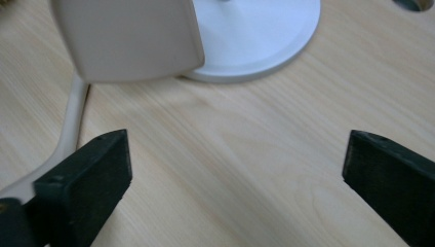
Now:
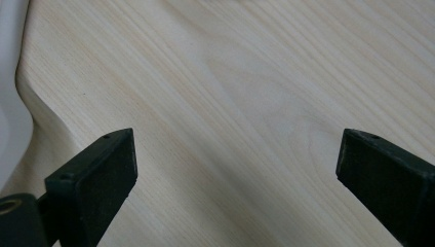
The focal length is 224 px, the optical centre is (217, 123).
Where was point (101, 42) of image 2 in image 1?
[138, 125]
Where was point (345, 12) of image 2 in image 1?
[328, 87]
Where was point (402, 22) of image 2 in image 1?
[375, 91]
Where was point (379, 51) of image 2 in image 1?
[360, 116]
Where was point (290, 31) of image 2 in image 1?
[286, 105]
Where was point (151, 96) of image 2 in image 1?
[179, 166]
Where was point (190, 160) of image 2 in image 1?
[214, 219]
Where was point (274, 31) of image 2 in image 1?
[273, 106]
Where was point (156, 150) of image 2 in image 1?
[185, 212]
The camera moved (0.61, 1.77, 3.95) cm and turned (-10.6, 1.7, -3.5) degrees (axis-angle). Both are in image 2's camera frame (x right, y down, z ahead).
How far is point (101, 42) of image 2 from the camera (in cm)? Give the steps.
In image 1: (138, 125)
Lens distortion: small
Corrected for the turn = (138, 125) rotated by (10.6, -1.7, 3.5) degrees = (130, 78)
Disparity in y = 78 - 42 = 36 px
Pixels from centre = 78 - 123 = -45 px
Depth = (focal length * move down - pixels from centre * move ahead) / disparity = (224 * 1.77 - (-45) * 3.95) / 36 = (396.48 - (-177.75)) / 36 = 574.23 / 36 = 16.0 cm
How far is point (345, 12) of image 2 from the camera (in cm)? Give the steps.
In image 1: (328, 87)
Lens distortion: small
Corrected for the turn = (328, 87) rotated by (10.6, -1.7, 3.5) degrees = (328, 51)
Disparity in y = 51 - 12 = 39 px
Pixels from centre = 51 - 123 = -72 px
Depth = (focal length * move down - pixels from centre * move ahead) / disparity = (224 * 1.77 - (-72) * 3.95) / 39 = (396.48 - (-284.4)) / 39 = 680.88 / 39 = 17.5 cm
